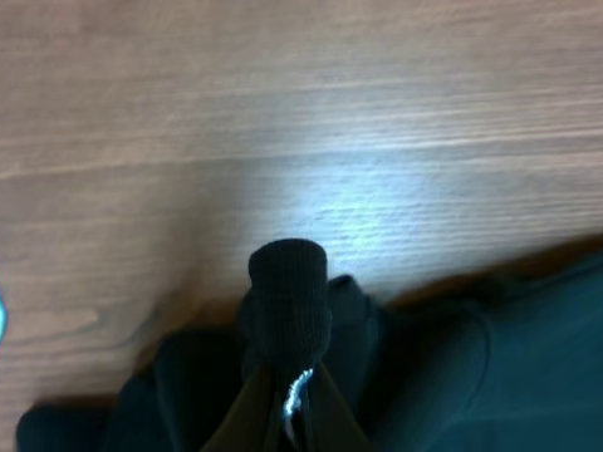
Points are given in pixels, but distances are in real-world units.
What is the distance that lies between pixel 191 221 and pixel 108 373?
4.27 inches

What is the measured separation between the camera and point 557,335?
10.06 inches

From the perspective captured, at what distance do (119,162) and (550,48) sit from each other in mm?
296

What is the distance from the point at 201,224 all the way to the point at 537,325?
0.217m

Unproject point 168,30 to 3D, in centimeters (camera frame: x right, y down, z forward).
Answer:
(-8.6, -12.6, 26.1)

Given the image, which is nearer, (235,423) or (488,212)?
(235,423)

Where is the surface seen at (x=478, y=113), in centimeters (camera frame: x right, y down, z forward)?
(11.7, -7.5, 27.3)

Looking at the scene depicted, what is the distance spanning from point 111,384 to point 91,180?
13.0 cm

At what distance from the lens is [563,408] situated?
0.268 meters

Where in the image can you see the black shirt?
(292, 301)

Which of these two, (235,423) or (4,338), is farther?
(4,338)

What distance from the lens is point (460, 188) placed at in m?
0.270

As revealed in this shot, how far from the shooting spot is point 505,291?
0.260 meters

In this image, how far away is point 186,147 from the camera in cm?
25.9

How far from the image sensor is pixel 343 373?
9.40 inches

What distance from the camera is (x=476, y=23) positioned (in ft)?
0.900

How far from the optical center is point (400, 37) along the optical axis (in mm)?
271

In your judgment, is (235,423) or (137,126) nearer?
(235,423)
